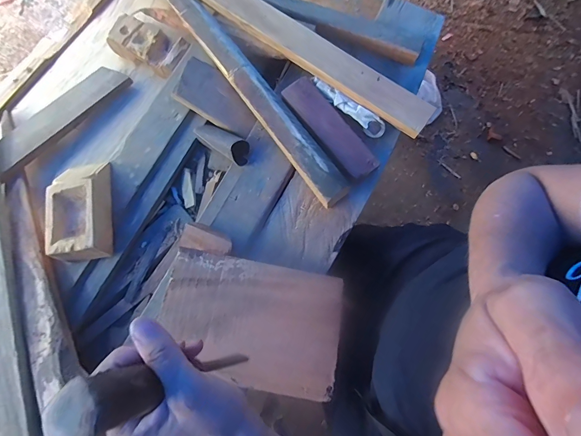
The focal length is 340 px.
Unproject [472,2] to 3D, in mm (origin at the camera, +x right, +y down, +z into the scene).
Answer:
(779, -926, 1389)

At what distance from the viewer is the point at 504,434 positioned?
0.09 meters

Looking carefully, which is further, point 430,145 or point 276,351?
point 430,145

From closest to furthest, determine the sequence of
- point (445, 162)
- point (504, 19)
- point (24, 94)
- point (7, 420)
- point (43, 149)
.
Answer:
point (7, 420), point (43, 149), point (24, 94), point (445, 162), point (504, 19)

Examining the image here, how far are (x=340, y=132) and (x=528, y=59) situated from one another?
4.204ft

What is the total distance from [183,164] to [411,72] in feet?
1.34

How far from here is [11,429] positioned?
16.98 inches

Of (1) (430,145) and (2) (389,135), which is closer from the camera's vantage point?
(2) (389,135)

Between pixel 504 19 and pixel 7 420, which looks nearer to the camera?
pixel 7 420

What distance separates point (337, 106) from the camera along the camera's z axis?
0.52 m

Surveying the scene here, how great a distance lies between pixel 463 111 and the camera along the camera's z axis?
4.149ft

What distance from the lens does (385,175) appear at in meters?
1.21

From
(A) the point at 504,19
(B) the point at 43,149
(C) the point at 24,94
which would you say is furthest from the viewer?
(A) the point at 504,19

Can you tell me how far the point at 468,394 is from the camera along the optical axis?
0.11m

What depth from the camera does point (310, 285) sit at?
0.48 m

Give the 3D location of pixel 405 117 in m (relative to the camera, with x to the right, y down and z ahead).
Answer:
(0.165, -0.144, 0.475)

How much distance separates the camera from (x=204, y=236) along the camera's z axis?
0.48 metres

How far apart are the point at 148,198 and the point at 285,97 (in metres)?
0.27

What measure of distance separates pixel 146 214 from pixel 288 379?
322 millimetres

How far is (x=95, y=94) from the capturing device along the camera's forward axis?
591mm

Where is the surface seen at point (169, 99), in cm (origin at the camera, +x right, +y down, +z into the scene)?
(-19.9, -19.7, 56.3)

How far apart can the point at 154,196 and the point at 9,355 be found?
0.881ft

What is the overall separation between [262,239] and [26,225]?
1.136ft
